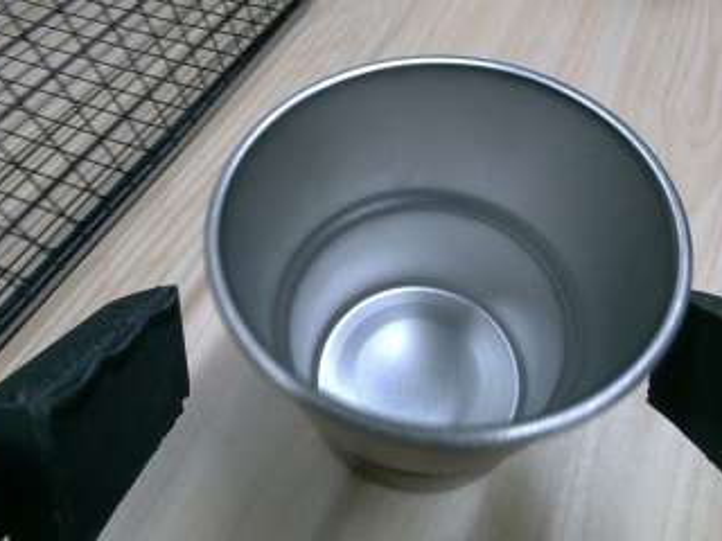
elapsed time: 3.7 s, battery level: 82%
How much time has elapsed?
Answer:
The elapsed time is 3.7 seconds.
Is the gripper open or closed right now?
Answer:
Open, around the cup
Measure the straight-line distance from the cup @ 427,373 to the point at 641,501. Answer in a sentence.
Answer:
Between the cup @ 427,373 and the point at 641,501, the distance is 2.7 inches.
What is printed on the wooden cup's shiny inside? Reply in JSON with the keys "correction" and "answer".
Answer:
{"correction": "The cup is metal, not wooden.", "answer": "Nothing is printed on the inside that can be seen; it is plain silver-grey."}
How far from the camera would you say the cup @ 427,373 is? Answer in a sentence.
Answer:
The distance between the lens and the cup @ 427,373 is 5.5 inches.
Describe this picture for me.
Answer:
A view from above into a metal cup on a light wood-grain surface, with dark gripper fingers on both sides and a black wire grid at the upper left.
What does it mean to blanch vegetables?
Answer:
Boil briefly, then chill in ice water
